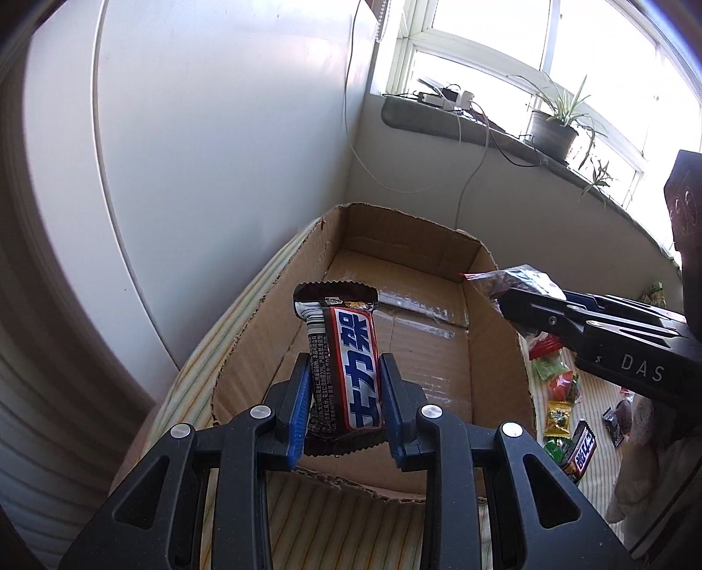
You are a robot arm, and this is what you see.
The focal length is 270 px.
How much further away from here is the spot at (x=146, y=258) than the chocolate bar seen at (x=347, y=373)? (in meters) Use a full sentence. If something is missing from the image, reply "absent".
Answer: Compared with the chocolate bar seen at (x=347, y=373), the spot at (x=146, y=258) is farther from the lens by 0.029 m.
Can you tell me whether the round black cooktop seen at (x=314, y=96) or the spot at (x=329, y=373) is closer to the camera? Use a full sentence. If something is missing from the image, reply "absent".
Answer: absent
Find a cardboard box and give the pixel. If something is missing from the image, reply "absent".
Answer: (x=500, y=351)
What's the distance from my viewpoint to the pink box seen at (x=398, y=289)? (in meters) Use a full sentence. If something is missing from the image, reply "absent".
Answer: absent
